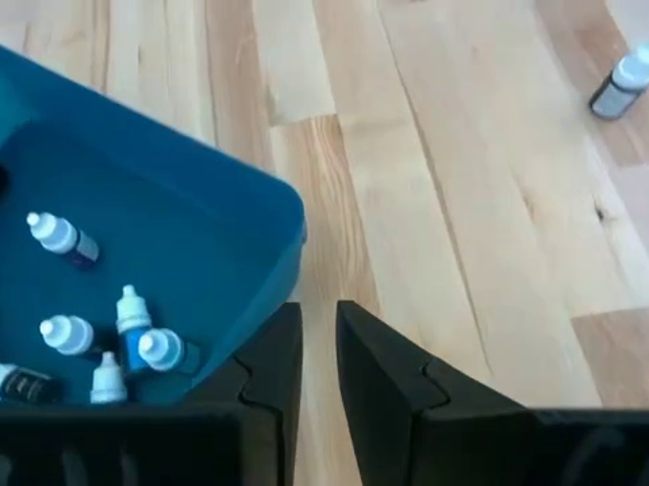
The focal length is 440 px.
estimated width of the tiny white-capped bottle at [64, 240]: 18 mm.
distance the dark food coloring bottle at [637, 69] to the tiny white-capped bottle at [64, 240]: 303 mm.
